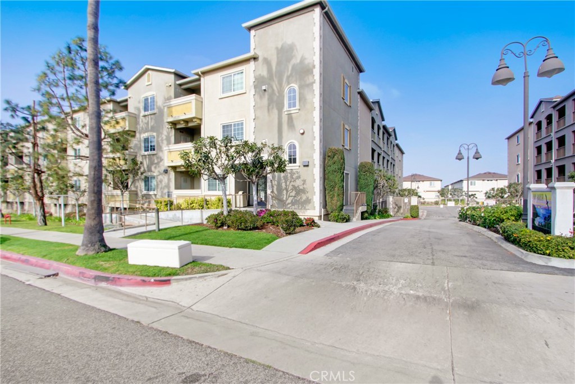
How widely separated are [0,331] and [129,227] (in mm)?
10299

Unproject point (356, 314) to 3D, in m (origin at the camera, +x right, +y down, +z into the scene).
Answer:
(1.13, 2.00, 4.48)

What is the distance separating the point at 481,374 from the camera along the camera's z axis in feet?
10.2

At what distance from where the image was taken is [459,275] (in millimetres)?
5816

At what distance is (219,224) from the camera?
12391 mm

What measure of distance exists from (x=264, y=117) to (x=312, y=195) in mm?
5917

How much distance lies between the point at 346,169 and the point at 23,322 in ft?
59.2

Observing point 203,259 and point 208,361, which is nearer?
point 208,361

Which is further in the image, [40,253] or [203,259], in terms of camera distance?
[40,253]

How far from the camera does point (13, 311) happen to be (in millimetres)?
5031

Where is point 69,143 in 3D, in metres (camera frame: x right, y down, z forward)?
(-15.78, -3.50, 19.81)

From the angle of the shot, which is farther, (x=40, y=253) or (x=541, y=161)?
(x=541, y=161)

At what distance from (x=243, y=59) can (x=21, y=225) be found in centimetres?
1857

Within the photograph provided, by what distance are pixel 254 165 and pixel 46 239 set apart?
9.34 metres

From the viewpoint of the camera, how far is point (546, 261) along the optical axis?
650cm

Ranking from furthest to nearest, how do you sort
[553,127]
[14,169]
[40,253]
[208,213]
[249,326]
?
[553,127]
[14,169]
[208,213]
[40,253]
[249,326]

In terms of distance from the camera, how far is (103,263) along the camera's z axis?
292 inches

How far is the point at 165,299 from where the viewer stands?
5418 mm

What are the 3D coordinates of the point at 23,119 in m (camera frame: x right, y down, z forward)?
(-18.15, -4.97, 18.77)

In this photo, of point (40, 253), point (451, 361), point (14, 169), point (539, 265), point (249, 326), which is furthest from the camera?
point (14, 169)

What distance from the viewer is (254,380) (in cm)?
305

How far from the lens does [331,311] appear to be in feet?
15.1

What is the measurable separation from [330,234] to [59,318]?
8400 mm
